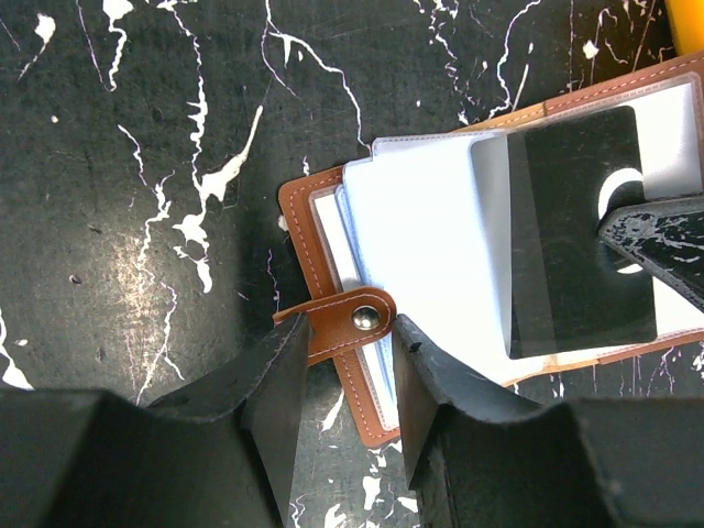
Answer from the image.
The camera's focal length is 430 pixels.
| direct distance the spot at pixel (1, 374)–the spot at pixel (629, 298) (cm) | 21.3 |
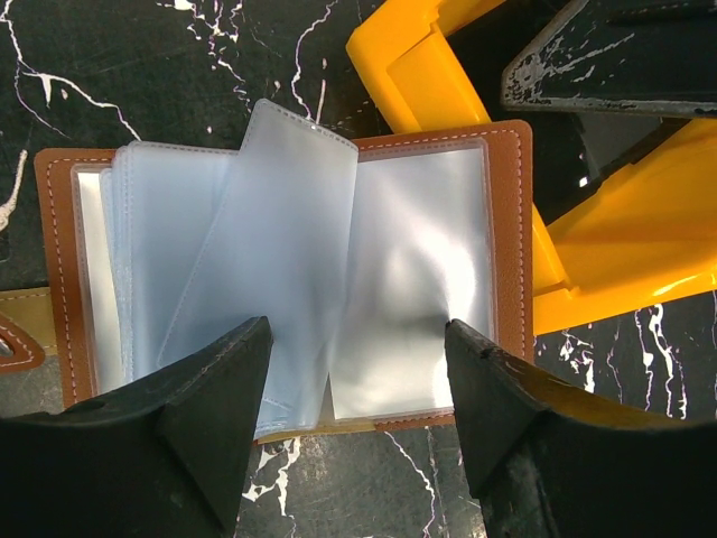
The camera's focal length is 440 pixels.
| direct distance the spot at pixel (76, 421)–the spot at pixel (493, 74) (cm) | 18.3 |
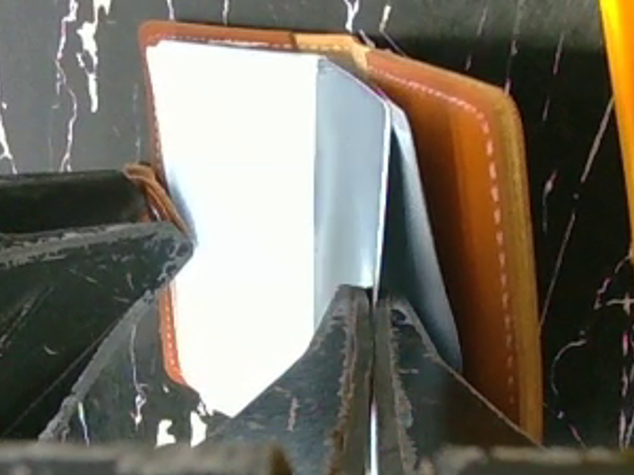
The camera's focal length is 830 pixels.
| direct distance the spot at pixel (482, 117)–the spot at pixel (459, 295) (cm) | 3.4 |
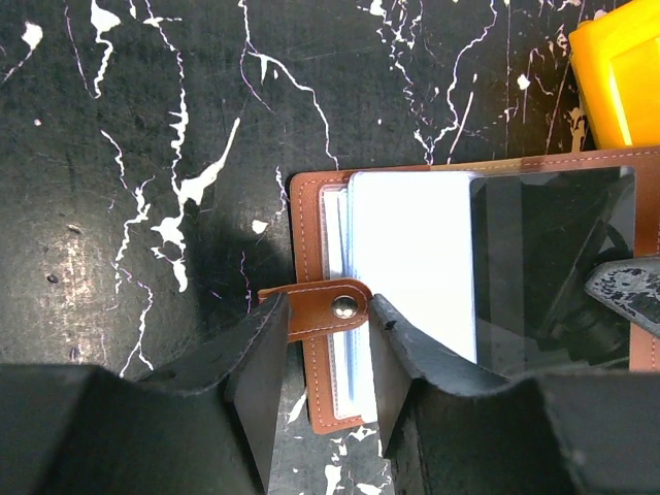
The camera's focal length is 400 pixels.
| direct distance the spot at pixel (190, 58)–the spot at pixel (281, 235) (cm) | 6.9 |
